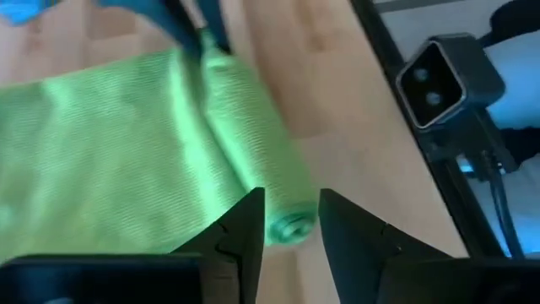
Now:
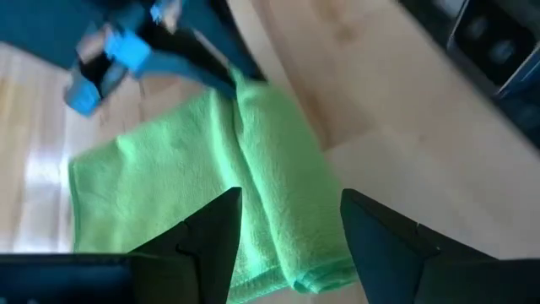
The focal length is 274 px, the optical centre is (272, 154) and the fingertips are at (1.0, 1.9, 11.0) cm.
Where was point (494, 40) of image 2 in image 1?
[430, 89]
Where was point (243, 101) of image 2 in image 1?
[211, 68]
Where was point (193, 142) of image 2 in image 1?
[147, 99]
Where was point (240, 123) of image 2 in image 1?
[204, 89]
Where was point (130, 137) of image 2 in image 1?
[62, 81]
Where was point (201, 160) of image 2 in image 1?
[156, 118]
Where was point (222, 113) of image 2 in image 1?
[185, 75]
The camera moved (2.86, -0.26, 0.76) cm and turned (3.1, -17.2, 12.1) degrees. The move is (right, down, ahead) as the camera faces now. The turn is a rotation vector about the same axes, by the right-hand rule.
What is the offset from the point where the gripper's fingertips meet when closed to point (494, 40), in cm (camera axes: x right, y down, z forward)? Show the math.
Match in image 1: (430, 89)
Lens distortion: small
With the camera's turn undone = (430, 89) rotated by (-3.1, 17.2, -12.1) degrees = (540, 41)
Parallax in x = 540 - 494 = 46 px
Pixels from centre = 540 - 272 = 268 px
Depth = (focal length × move right - pixels from centre × move ahead) / parallax = (274 × 2.86 - 268 × 0.76) / 46 = (783.64 - 203.68) / 46 = 579.96 / 46 = 12.6 cm
Right of the camera = (x - centre x) × depth / focal length = (494 - 272) × 12.6 / 274 = 10.2 cm
Down from the camera = (y - centre y) × depth / focal length = (40 - 154) × 12.6 / 274 = -5.2 cm
From the fingertips = (right, down, depth) - fingertips = (10.2, -5.2, 12.6) - (1.0, 1.9, 11.0) = (9.2, -7.1, 1.6) cm
Between the fingers? no
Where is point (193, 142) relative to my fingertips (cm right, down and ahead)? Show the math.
Match in image 1: (147, 99)
Lens distortion: small
With the camera's turn undone = (147, 99) rotated by (-3.1, 17.2, -12.1) degrees = (231, 135)
Parallax in x = 231 - 193 = 38 px
Pixels from centre = 231 - 272 = -41 px
Depth = (focal length × move right - pixels from centre × move ahead) / parallax = (274 × 2.86 - (-41) × 0.76) / 38 = (783.64 - (-31.16)) / 38 = 814.8 / 38 = 21.4 cm
Right of the camera = (x - centre x) × depth / focal length = (193 - 272) × 21.4 / 274 = -6.2 cm
Down from the camera = (y - centre y) × depth / focal length = (142 - 154) × 21.4 / 274 = -0.9 cm
From the fingertips = (right, down, depth) - fingertips = (-6.2, -0.9, 21.4) - (1.0, 1.9, 11.0) = (-7.2, -2.8, 10.4) cm
Between the fingers? no
